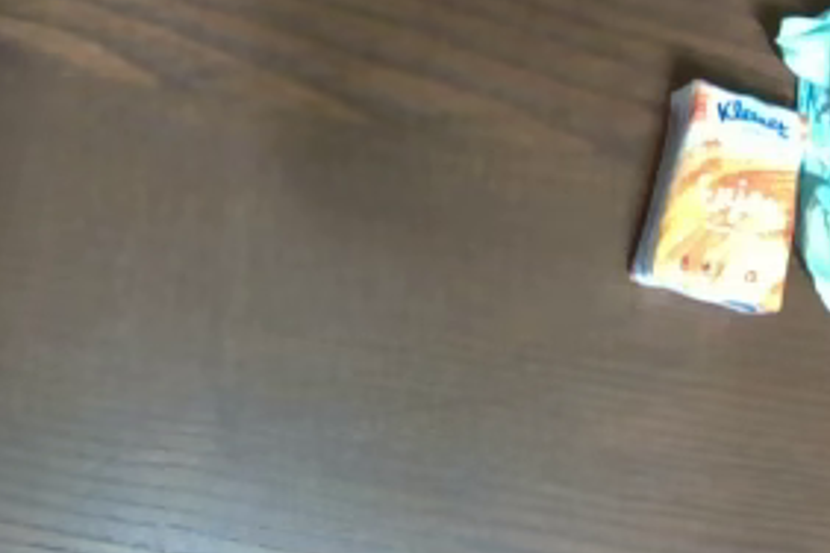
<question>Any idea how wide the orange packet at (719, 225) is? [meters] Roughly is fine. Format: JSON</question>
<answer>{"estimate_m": 0.05}</answer>
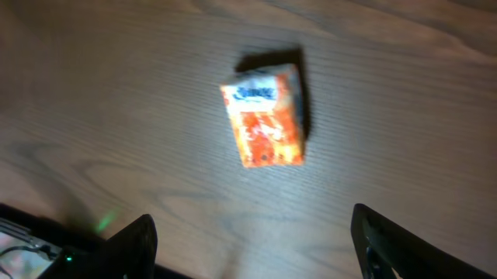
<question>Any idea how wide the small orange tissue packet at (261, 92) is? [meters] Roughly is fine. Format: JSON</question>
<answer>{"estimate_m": 0.05}</answer>
